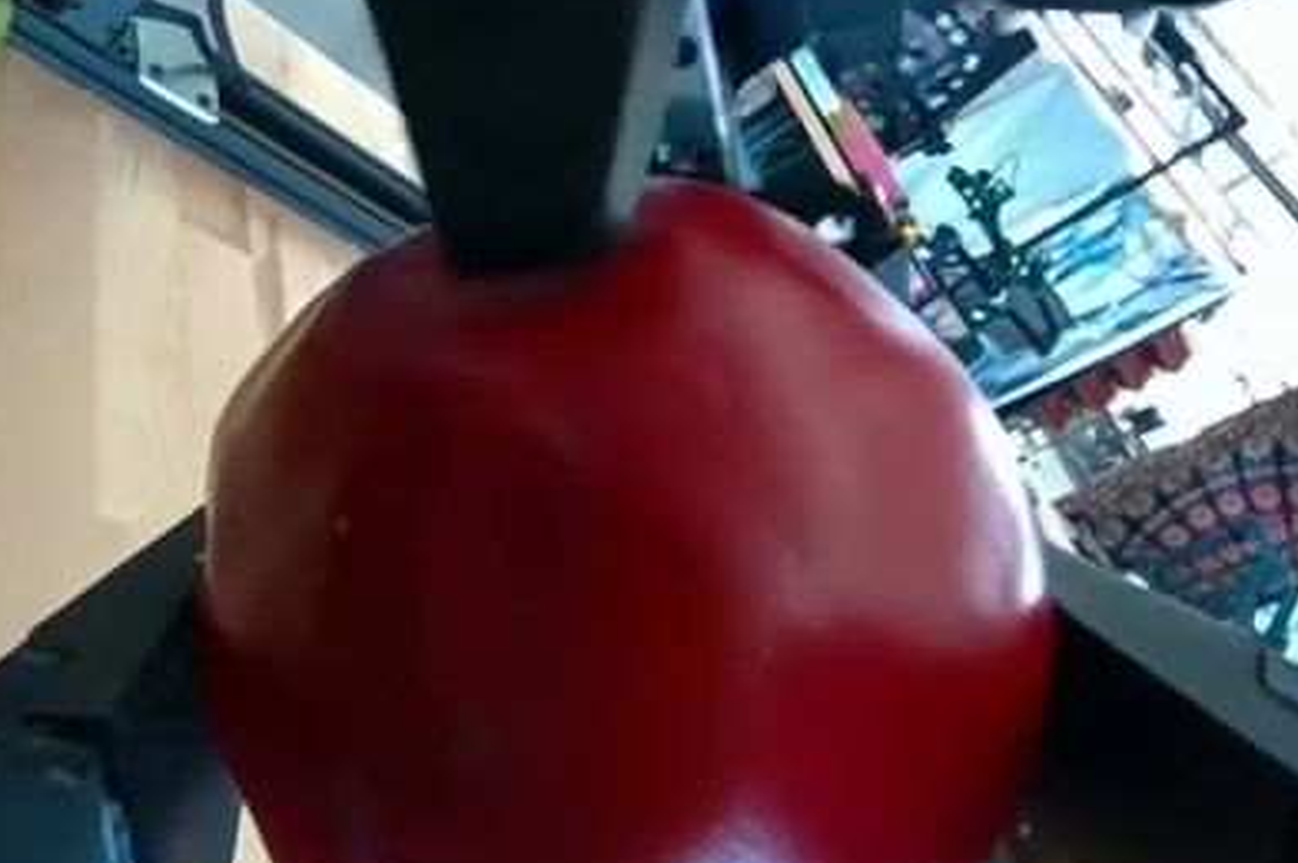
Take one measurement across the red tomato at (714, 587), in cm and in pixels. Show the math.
True size ≈ 6.1 cm
Opposite edges: (207, 587), (1040, 587)
Size in the image = 1040 - 207 = 833 px
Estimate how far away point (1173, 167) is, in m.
4.328
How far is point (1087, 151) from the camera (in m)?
4.459
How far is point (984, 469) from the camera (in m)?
0.077
